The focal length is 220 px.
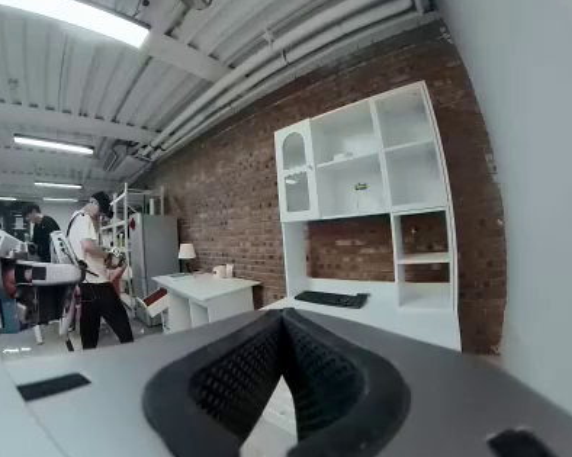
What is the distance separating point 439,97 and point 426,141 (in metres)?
0.495

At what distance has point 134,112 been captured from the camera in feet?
7.931

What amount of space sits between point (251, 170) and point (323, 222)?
90.9 cm

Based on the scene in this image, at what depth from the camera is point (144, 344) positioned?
0.213 ft

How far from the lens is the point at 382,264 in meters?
1.373

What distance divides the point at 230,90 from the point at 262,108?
1.156 feet

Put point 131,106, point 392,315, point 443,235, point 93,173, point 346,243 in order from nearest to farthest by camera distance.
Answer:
point 392,315, point 443,235, point 346,243, point 131,106, point 93,173

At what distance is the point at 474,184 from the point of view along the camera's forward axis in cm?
100.7

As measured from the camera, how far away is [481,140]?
3.119ft

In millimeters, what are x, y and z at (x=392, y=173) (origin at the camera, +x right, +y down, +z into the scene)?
(585, -293, 1108)

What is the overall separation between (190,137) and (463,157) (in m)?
3.050

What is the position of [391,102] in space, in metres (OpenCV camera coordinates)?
(0.599, -0.699, 1.047)

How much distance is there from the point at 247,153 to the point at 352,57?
128.6cm

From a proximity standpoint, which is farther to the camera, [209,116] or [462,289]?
[209,116]

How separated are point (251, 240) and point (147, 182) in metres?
3.218

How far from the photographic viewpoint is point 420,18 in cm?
101.2

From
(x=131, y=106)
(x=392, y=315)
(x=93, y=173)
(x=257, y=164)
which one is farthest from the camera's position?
(x=93, y=173)

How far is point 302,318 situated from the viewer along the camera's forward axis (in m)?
0.108

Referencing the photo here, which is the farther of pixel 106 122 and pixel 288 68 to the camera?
pixel 106 122

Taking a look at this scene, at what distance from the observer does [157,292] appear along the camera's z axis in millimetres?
2167

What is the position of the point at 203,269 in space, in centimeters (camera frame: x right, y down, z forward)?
(-101.2, 51.7, 263.4)

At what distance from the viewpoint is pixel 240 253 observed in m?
2.201

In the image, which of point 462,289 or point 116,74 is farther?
point 116,74
